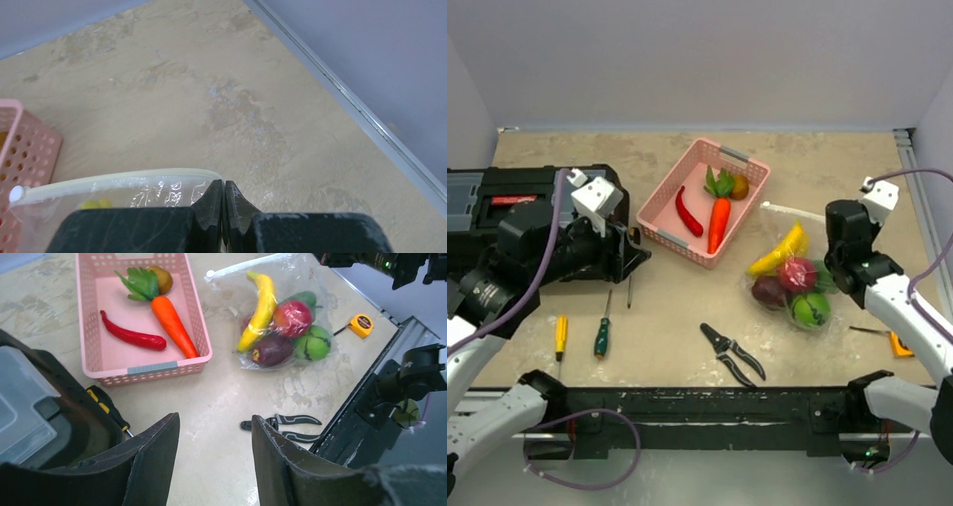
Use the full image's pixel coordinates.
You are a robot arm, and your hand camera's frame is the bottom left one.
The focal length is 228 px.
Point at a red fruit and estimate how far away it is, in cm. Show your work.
Position in the image: (291, 318)
Edges: (279, 305), (305, 331)
Size in the image = sqrt((305 - 279)**2 + (331 - 305)**2) = 37 px
Actual size ~ 7.3 cm
Depth = focal length * actual size / size in the image = 228 * 7.3 / 37 = 45.0 cm
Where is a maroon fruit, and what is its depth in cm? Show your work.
Position in the image: (271, 349)
Edges: (257, 343), (287, 358)
Size in the image = sqrt((287 - 257)**2 + (358 - 343)**2) = 34 px
Actual size ~ 7.3 cm
Depth = focal length * actual size / size in the image = 228 * 7.3 / 34 = 49.0 cm
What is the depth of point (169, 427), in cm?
12.0
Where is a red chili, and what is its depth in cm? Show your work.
Position in the image: (131, 337)
Edges: (103, 321), (164, 349)
Size in the image = sqrt((164 - 103)**2 + (349 - 321)**2) = 67 px
Actual size ~ 13.5 cm
Depth = focal length * actual size / size in the image = 228 * 13.5 / 67 = 45.9 cm
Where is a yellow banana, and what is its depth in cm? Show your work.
Position in the image: (260, 308)
Edges: (254, 342), (263, 274)
Size in the image = sqrt((263 - 254)**2 + (342 - 274)**2) = 69 px
Actual size ~ 14.4 cm
Depth = focal length * actual size / size in the image = 228 * 14.4 / 69 = 47.6 cm
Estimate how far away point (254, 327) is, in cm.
45.5
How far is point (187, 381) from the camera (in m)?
0.465
